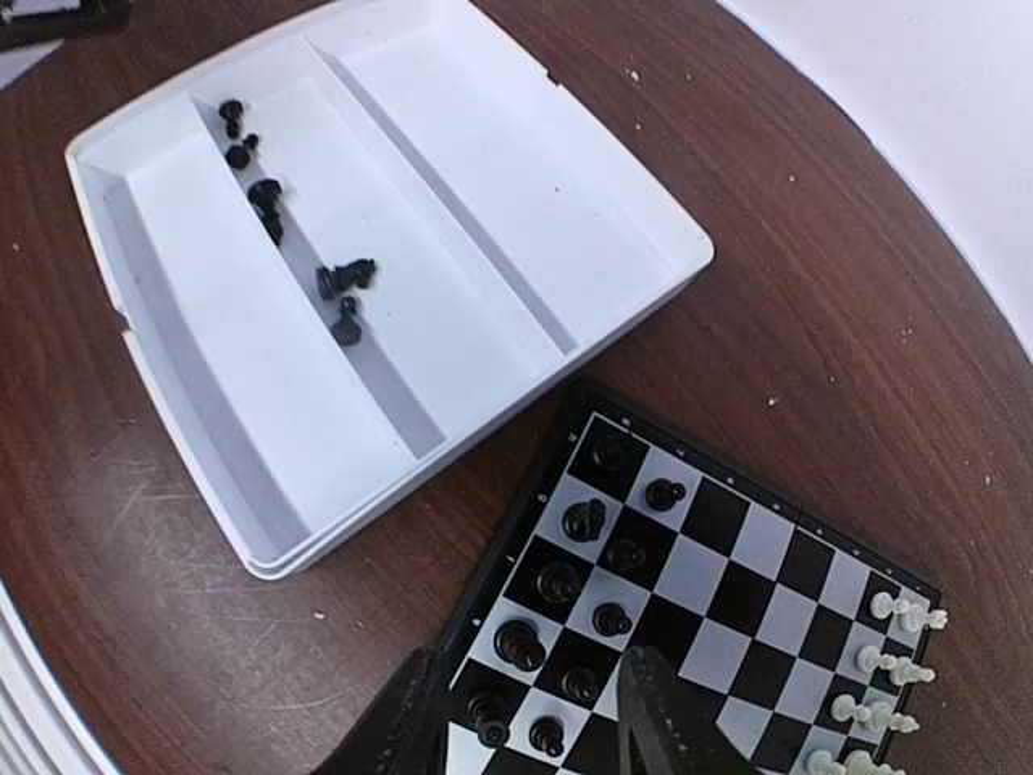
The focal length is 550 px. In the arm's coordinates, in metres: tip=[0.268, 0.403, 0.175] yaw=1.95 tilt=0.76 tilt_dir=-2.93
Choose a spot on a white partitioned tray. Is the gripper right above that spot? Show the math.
White partitioned tray: pixel (425, 149)
Spot straight below the gripper: (481, 613)
Error right in the picture ≈ -0.038 m
Error up in the picture ≈ 0.252 m
Picture right, in the arm's axes = (cos(yaw), sin(yaw)) = (cos(1.95), sin(1.95)) = (-0.370, 0.929)
Picture up, in the arm's axes = (-sin(yaw), cos(yaw)) = (-0.929, -0.370)
Move = error right × picture right + error up × picture up = -0.038 × (-0.370, 0.929) + 0.252 × (-0.929, -0.370) = (-0.220, -0.129) m
Goal = tip + move = (0.268, 0.403) + (-0.220, -0.129) = (0.048, 0.274) m
Length of the move = √((-0.220)² + (-0.129)²) = 0.255 m
Lined up (within 0.02 m)? 0.255 ≥ 0.02, so no
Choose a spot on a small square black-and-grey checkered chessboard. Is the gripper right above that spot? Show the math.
Small square black-and-grey checkered chessboard: pixel (751, 593)
Spot straight below the gripper: (481, 613)
Error right in the picture ≈ 0.135 m
Error up in the picture ≈ 0.001 m
Picture right, in the arm's axes = (cos(yaw), sin(yaw)) = (cos(1.95), sin(1.95)) = (-0.370, 0.929)
Picture up, in the arm's axes = (-sin(yaw), cos(yaw)) = (-0.929, -0.370)
Move = error right × picture right + error up × picture up = 0.135 × (-0.370, 0.929) + 0.001 × (-0.929, -0.370) = (-0.051, 0.125) m
Goal = tip + move = (0.268, 0.403) + (-0.051, 0.125) = (0.217, 0.528) m
Length of the move = √((-0.051)² + 0.125²) = 0.135 m
Lined up (within 0.02 m)? 0.135 ≥ 0.02, so no
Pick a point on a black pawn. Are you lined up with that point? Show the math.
Black pawn: pixel (586, 517)
Spot straight below the gripper: (481, 613)
Error right in the picture ≈ 0.041 m
Error up in the picture ≈ 0.042 m
Picture right, in the arm's axes = (cos(yaw), sin(yaw)) = (cos(1.95), sin(1.95)) = (-0.370, 0.929)
Picture up, in the arm's axes = (-sin(yaw), cos(yaw)) = (-0.929, -0.370)
Move = error right × picture right + error up × picture up = 0.041 × (-0.370, 0.929) + 0.042 × (-0.929, -0.370) = (-0.054, 0.023) m
Goal = tip + move = (0.268, 0.403) + (-0.054, 0.023) = (0.214, 0.426) m
Length of the move = √((-0.054)² + 0.023²) = 0.059 m
Lined up (within 0.02 m)? 0.059 ≥ 0.02, so no
